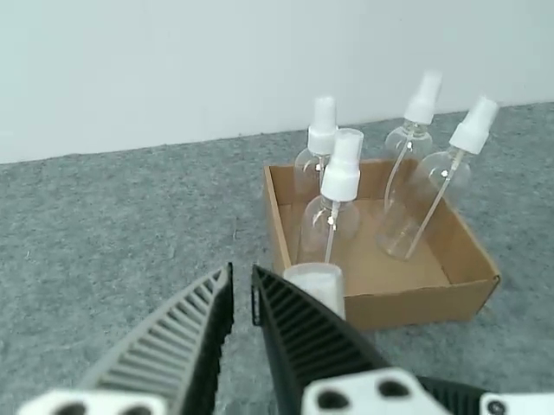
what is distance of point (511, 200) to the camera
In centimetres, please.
~41 cm

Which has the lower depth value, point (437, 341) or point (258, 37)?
Point (437, 341)

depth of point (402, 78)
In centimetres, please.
~52 cm

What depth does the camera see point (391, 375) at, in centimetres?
~8 cm

